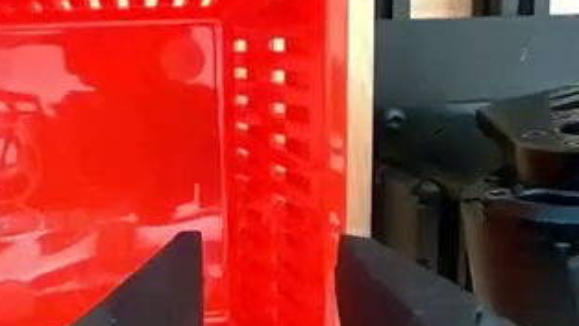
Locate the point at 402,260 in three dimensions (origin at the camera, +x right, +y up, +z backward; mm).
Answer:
(17, -15, -95)

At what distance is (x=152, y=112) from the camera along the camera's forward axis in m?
0.181

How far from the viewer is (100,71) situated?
6.82 inches

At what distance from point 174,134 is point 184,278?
10.6 cm

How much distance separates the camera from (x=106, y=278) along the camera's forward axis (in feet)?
0.620

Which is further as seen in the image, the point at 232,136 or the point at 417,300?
the point at 232,136

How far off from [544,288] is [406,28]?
0.145 meters

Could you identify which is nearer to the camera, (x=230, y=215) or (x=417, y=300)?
(x=417, y=300)

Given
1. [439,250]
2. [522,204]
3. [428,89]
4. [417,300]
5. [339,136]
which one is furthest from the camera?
[428,89]

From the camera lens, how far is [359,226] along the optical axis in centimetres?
20.0

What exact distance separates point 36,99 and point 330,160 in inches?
3.87

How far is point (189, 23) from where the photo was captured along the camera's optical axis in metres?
0.173

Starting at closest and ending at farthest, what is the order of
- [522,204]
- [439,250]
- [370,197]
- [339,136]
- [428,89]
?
1. [522,204]
2. [339,136]
3. [439,250]
4. [370,197]
5. [428,89]

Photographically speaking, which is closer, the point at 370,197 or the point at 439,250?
the point at 439,250

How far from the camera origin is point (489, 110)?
133 millimetres

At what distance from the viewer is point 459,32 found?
233 mm

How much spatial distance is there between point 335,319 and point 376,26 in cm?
13.1

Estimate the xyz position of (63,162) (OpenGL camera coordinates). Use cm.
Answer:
(-6.9, 0.0, -17.8)

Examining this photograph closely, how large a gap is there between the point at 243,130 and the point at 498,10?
0.127 m

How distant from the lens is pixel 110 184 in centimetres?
18.3

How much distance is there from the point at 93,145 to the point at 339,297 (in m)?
0.104

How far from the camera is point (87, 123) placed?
0.177m

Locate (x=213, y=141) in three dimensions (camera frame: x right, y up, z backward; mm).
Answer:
(-24, 7, -186)
